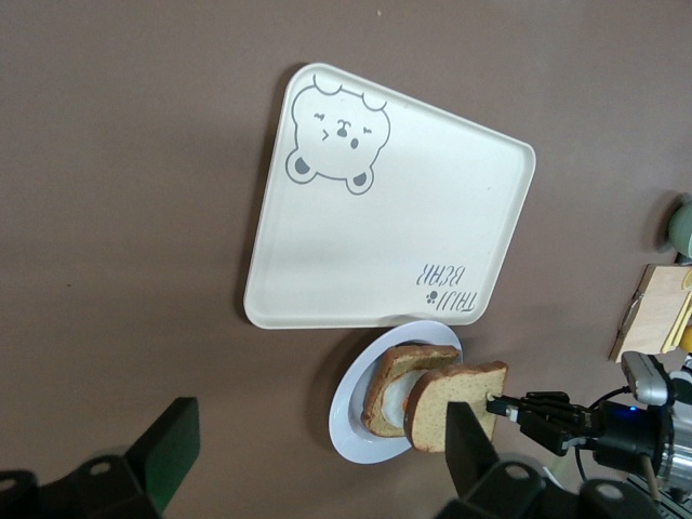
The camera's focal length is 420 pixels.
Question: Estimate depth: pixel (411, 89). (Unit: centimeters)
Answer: 44.8 centimeters.

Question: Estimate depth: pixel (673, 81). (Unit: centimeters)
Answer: 70.7 centimeters.

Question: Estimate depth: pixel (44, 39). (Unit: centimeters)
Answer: 28.6 centimeters.

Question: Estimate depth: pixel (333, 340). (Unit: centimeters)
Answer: 50.9 centimeters.

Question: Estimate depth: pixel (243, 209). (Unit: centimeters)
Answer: 39.8 centimeters.

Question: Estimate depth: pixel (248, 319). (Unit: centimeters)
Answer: 43.9 centimeters.

